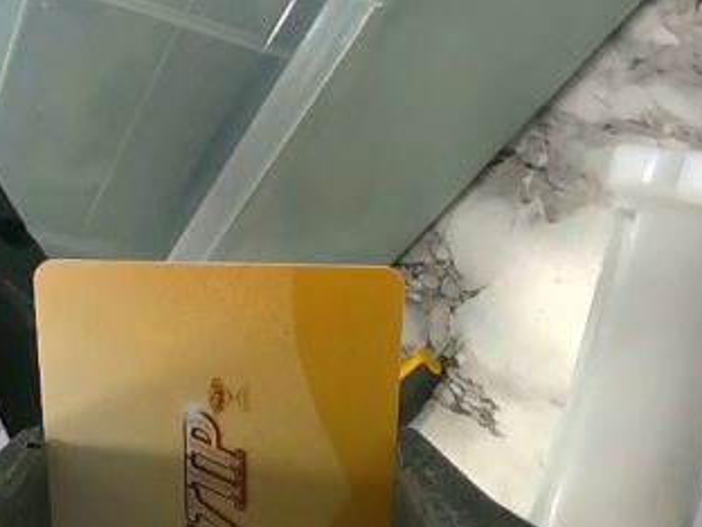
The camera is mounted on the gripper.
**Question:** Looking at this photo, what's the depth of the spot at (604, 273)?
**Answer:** 251mm

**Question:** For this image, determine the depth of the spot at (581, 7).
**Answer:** 291mm

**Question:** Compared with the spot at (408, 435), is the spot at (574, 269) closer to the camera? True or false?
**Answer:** false

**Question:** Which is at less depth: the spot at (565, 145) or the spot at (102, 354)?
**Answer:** the spot at (102, 354)

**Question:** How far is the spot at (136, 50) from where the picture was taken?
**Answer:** 263mm

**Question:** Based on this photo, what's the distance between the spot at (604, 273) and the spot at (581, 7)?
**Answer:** 92mm

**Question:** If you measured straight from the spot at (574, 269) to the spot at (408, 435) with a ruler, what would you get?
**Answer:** 194mm

